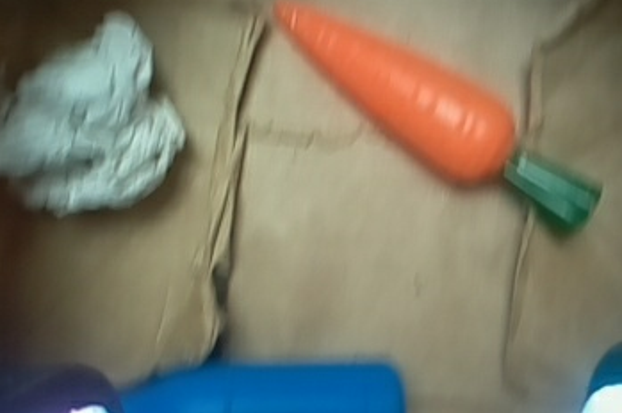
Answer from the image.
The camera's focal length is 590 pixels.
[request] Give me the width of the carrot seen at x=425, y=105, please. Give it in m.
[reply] About 0.025m.
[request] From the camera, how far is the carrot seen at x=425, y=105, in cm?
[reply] About 19.0cm.
